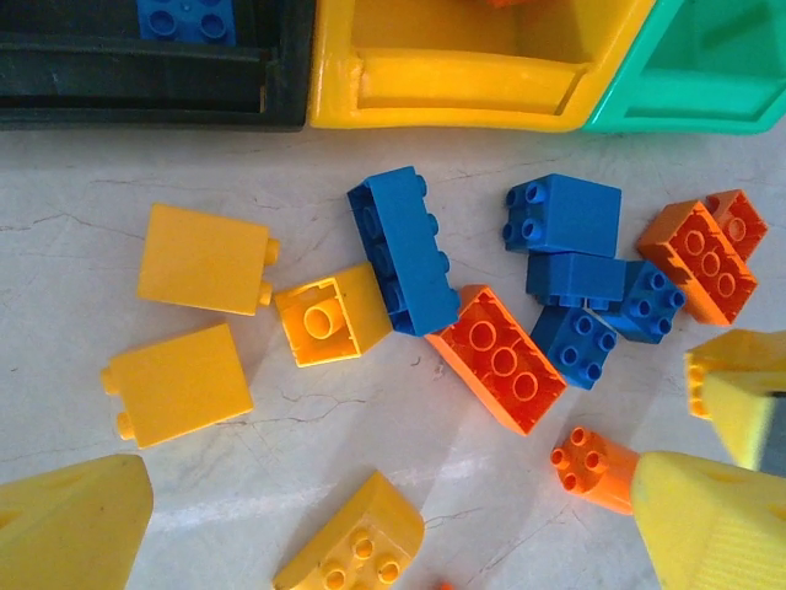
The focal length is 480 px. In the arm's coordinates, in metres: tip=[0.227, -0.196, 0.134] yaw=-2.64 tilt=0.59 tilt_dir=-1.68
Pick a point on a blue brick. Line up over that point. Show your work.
Blue brick: at (183, 19)
Where the gripper would land: (288, 385)
Gap right in the image ≈ -0.040 m
Gap up in the image ≈ 0.133 m
Image right, in the arm's axes = (cos(yaw), sin(yaw)) = (cos(-2.64), sin(-2.64)) = (-0.877, -0.481)
Image up, in the arm's axes = (-sin(yaw), cos(yaw)) = (0.481, -0.877)
Move = gap right × image right + gap up × image up = -0.040 × (-0.877, -0.481) + 0.133 × (0.481, -0.877) = (0.099, -0.097) m
New position = tip + move = (0.227, -0.196) + (0.099, -0.097) = (0.326, -0.293) m
Length of the move = √(0.099² + (-0.097)²) = 0.139 m
Lined up before the move (within 0.02 m)? 0.139 ≥ 0.02, so no
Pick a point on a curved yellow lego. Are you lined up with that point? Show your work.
Curved yellow lego: at (357, 541)
Where the gripper would land: (288, 385)
Gap right in the image ≈ 0.024 m
Gap up in the image ≈ -0.060 m
Image right, in the arm's axes = (cos(yaw), sin(yaw)) = (cos(-2.64), sin(-2.64)) = (-0.877, -0.481)
Image up, in the arm's axes = (-sin(yaw), cos(yaw)) = (0.481, -0.877)
Move = gap right × image right + gap up × image up = 0.024 × (-0.877, -0.481) + (-0.060) × (0.481, -0.877) = (-0.050, 0.041) m
New position = tip + move = (0.227, -0.196) + (-0.050, 0.041) = (0.177, -0.155) m
Length of the move = √((-0.050)² + 0.041²) = 0.065 m
Lined up (within 0.02 m)? 0.065 ≥ 0.02, so no
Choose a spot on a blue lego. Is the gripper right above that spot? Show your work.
Blue lego: at (403, 250)
Where the gripper would land: (288, 385)
Gap right in the image ≈ 0.038 m
Gap up in the image ≈ 0.055 m
Image right, in the arm's axes = (cos(yaw), sin(yaw)) = (cos(-2.64), sin(-2.64)) = (-0.877, -0.481)
Image up, in the arm's axes = (-sin(yaw), cos(yaw)) = (0.481, -0.877)
Move = gap right × image right + gap up × image up = 0.038 × (-0.877, -0.481) + 0.055 × (0.481, -0.877) = (-0.007, -0.067) m
New position = tip + move = (0.227, -0.196) + (-0.007, -0.067) = (0.220, -0.263) m
Length of the move = √((-0.007)² + (-0.067)²) = 0.067 m
Lined up (within 0.02 m)? 0.067 ≥ 0.02, so no
